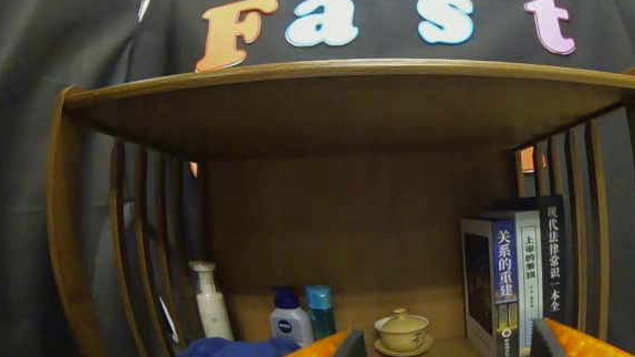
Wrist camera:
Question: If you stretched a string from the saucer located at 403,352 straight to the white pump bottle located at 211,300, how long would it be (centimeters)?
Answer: 30.4 cm

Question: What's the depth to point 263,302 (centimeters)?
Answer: 60.1 cm

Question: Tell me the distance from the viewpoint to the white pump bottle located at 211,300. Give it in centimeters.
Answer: 51.8 cm

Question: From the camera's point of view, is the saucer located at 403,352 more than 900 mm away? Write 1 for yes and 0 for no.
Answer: 0

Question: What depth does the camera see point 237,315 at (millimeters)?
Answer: 605 mm

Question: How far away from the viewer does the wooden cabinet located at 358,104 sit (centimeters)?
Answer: 33.0 cm

